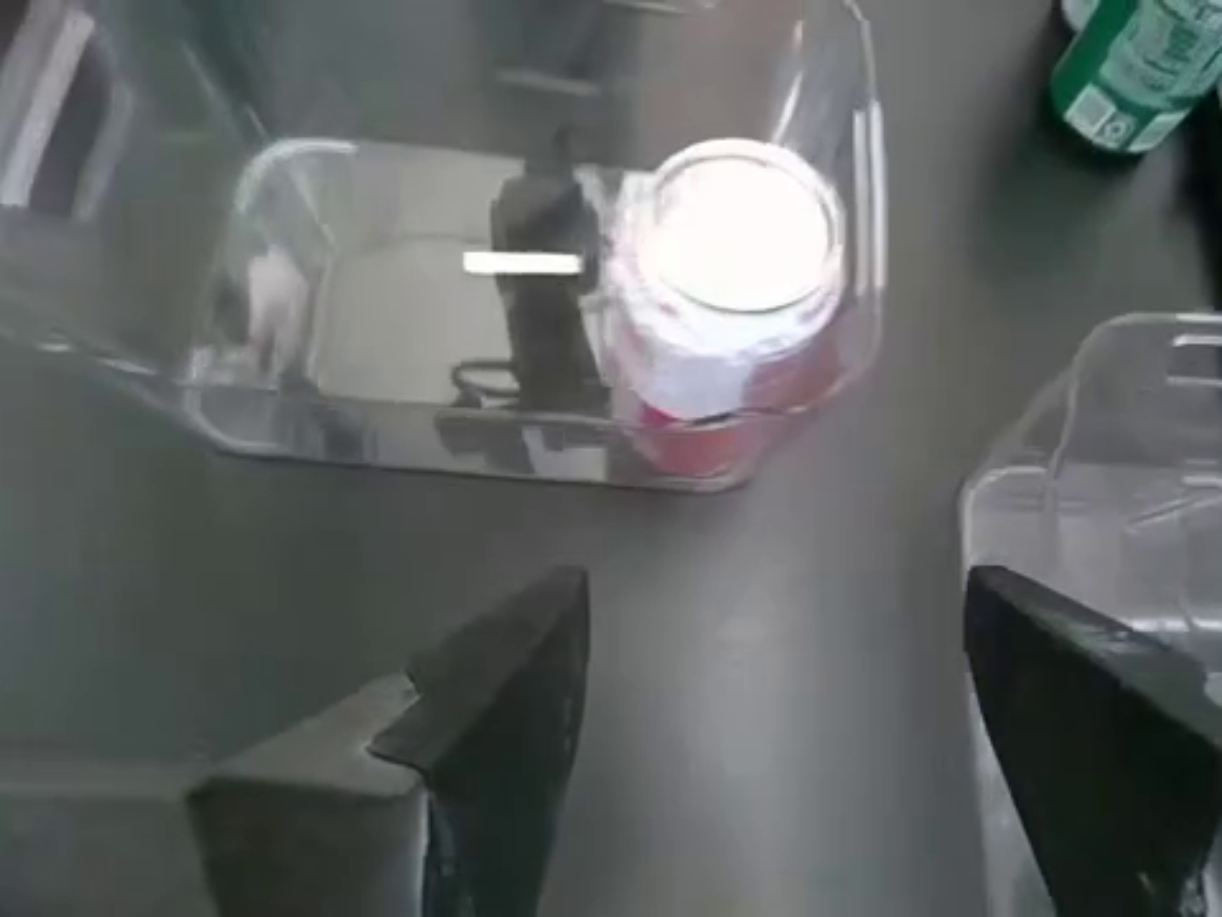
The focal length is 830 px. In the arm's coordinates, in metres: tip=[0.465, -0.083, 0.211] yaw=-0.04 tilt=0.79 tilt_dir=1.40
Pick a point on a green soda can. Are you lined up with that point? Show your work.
Green soda can: pixel (1151, 54)
Going straight down, the gripper lands at: (647, 746)
Offset right in the picture ~ 0.201 m
Offset up in the picture ~ 0.276 m
Picture right, in the arm's axes = (cos(yaw), sin(yaw)) = (cos(-0.04), sin(-0.04)) = (0.999, -0.040)
Picture up, in the arm's axes = (-sin(yaw), cos(yaw)) = (0.040, 0.999)
Move = offset right * picture right + offset up * picture up = 0.201 * (0.999, -0.040) + 0.276 * (0.040, 0.999) = (0.212, 0.268) m
New position = tip + move = (0.465, -0.083) + (0.212, 0.268) = (0.677, 0.185) m
Distance to move = sqrt(0.212**2 + 0.268**2) = 0.342 m
Lined up (within 0.02 m)? 0.342 >= 0.02, so no
